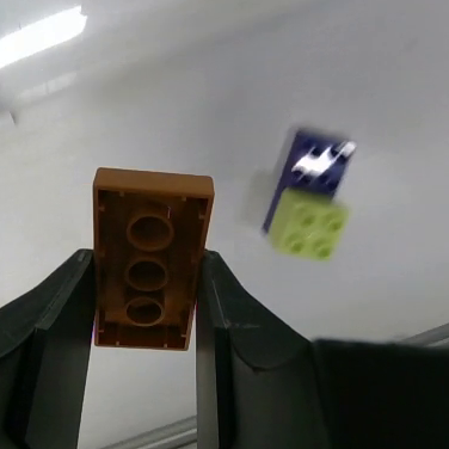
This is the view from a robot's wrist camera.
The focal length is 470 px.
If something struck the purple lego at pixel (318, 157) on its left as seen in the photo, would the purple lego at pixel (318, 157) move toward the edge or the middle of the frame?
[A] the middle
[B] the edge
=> B
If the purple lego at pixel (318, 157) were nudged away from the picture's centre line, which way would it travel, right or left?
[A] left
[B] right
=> B
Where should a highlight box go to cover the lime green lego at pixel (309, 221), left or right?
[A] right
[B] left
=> A
